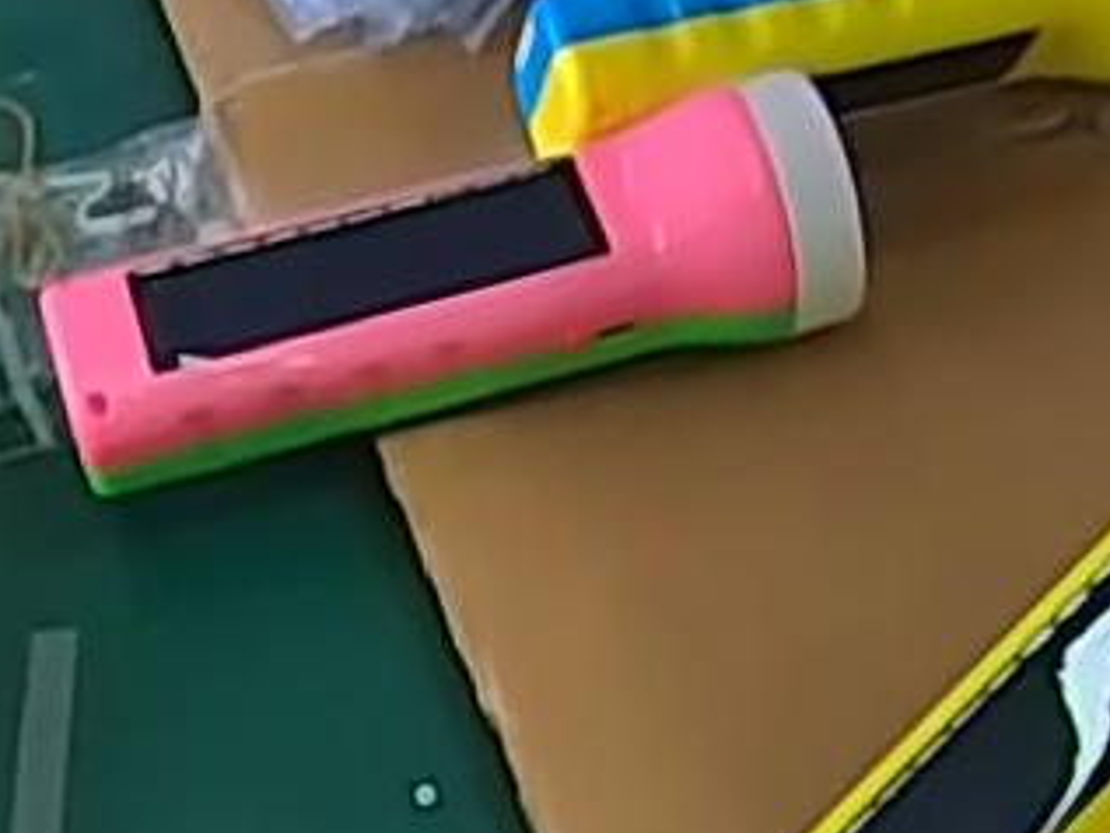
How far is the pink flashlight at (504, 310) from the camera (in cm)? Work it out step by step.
Edge pixels: (58, 388), (858, 186)
Real size ≈ 17.0 cm
Size in the image = √((858 - 58)² + (388 - 186)²) = 825 px
Focal length ≈ 2380 px
Depth = focal length · real size / size in the image = 2380 · 17.0 / 825 = 49.0 cm
